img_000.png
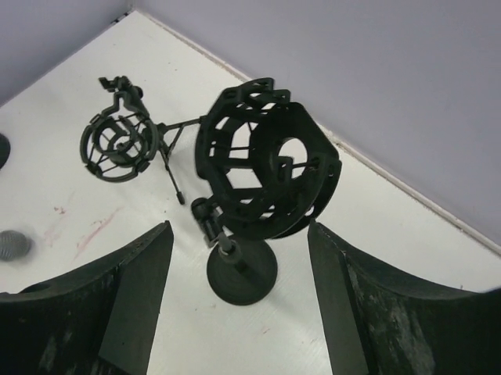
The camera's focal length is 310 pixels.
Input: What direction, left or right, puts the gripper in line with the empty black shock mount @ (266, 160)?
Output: Right
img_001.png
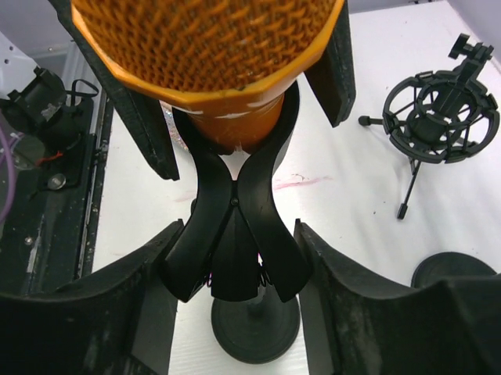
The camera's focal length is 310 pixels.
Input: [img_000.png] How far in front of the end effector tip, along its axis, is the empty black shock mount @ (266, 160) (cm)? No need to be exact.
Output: 9 cm
